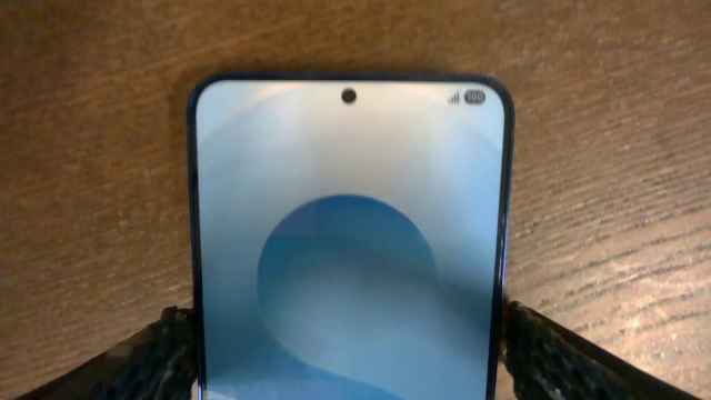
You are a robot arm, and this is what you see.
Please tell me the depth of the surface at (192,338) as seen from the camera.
3.7 inches

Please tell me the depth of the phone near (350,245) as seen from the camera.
3.3 inches

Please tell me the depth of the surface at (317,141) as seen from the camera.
3.1 inches

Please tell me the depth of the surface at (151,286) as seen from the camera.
3.7 inches

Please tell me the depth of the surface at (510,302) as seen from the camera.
3.7 inches

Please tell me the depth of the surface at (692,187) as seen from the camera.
3.5 inches

